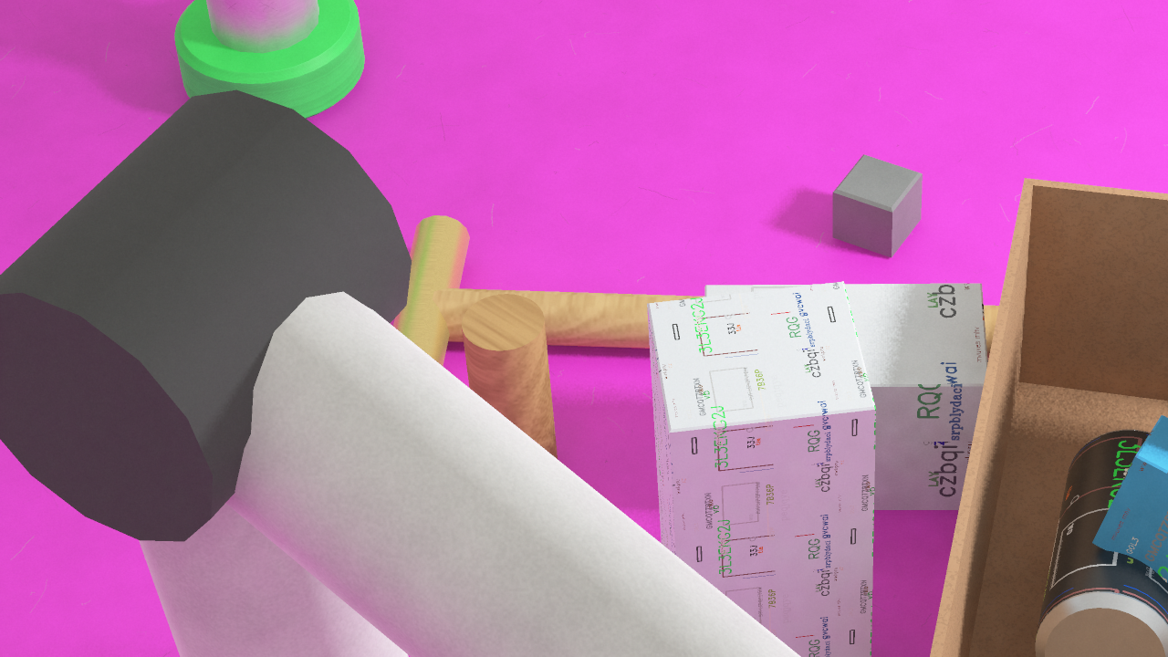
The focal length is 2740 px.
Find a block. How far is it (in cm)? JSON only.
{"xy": [877, 205], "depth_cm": 129.3}
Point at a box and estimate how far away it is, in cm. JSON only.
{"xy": [770, 458], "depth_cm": 97.6}
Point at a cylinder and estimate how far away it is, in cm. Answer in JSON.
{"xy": [511, 363], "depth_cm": 115.9}
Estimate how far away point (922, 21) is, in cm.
144.4
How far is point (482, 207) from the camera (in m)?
1.356
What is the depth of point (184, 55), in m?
1.407
